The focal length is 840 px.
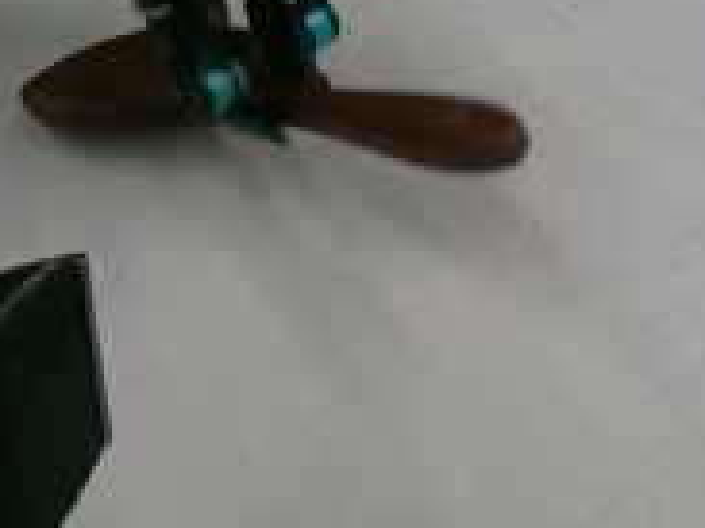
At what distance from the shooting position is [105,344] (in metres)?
0.252

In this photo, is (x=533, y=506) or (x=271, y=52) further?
(x=271, y=52)

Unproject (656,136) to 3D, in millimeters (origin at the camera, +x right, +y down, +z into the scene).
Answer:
(107, -45, 287)

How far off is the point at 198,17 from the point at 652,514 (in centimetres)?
17.9

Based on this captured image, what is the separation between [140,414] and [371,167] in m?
0.115

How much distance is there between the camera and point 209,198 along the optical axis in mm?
291

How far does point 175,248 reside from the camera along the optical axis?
27.7cm

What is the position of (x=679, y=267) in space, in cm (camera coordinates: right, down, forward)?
(9.9, 0.1, 24.6)

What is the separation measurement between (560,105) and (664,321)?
0.103 m

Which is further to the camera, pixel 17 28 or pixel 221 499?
pixel 17 28

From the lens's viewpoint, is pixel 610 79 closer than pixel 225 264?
No

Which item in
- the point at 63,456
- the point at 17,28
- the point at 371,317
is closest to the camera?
the point at 63,456

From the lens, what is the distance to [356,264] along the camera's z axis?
0.862ft

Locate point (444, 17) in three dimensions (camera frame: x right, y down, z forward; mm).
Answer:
(40, -105, 353)

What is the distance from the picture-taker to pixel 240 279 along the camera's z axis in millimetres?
263

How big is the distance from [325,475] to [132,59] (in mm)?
192

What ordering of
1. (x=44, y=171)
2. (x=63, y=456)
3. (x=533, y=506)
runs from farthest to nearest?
1. (x=44, y=171)
2. (x=533, y=506)
3. (x=63, y=456)

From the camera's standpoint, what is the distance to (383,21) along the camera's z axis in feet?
1.164

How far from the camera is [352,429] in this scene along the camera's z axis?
0.223 metres

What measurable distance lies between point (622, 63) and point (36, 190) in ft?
0.731

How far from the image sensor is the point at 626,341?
0.756 feet

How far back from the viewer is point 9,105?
0.343 metres

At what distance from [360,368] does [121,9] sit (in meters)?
0.235
